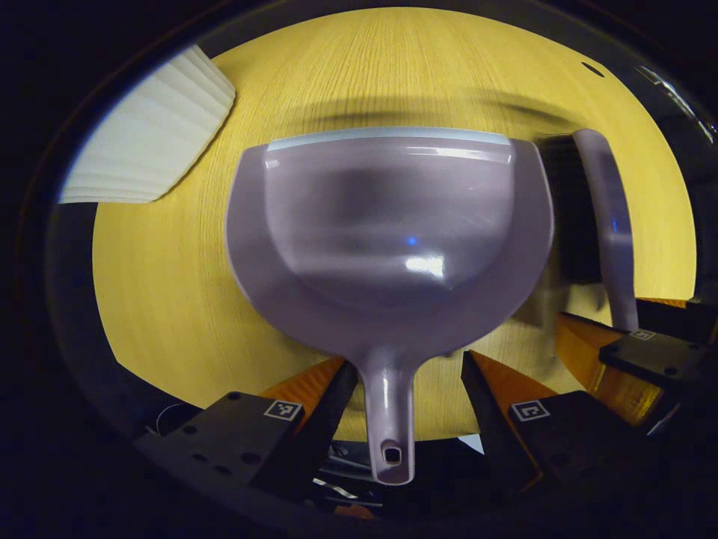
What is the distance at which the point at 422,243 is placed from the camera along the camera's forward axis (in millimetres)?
139

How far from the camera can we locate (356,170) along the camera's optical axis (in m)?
0.140

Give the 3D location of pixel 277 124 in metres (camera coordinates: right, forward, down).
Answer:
(-0.073, 0.152, -0.130)

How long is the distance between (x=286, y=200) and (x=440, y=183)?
0.101 metres

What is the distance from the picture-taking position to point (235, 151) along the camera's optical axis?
15.9 cm

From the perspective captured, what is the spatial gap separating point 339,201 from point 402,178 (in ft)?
0.137

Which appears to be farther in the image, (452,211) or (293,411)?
(452,211)

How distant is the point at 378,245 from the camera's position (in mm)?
144

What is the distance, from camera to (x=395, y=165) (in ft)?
0.443

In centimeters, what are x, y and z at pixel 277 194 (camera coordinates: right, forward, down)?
(-5.8, 15.1, -5.7)

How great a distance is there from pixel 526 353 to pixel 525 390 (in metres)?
0.093

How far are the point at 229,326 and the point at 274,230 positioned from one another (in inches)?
3.79

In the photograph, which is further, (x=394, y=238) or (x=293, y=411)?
(x=394, y=238)

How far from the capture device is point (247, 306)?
0.167 metres

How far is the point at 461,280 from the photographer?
0.136 meters

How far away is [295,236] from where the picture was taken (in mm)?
153

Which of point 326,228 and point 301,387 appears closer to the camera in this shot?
point 301,387
